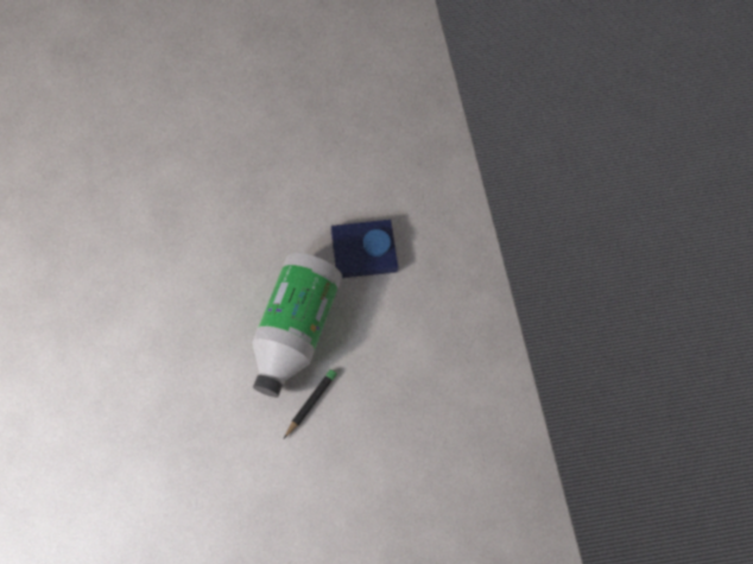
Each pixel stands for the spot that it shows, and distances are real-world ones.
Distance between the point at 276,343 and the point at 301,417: 9.0 cm
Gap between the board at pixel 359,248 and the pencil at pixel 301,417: 11.0 cm
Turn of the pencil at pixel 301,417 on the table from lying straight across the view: 55 degrees
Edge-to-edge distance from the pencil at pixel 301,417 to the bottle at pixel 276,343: 2.4 cm
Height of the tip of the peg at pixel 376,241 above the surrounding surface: 0.7 cm
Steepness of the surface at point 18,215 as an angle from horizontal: 0 degrees
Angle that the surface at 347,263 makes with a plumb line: 90 degrees
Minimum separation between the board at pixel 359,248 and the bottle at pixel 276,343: 0.9 cm
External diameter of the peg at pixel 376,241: 3.1 cm
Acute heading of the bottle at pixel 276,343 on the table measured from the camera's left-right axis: 72 degrees
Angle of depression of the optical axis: 68 degrees
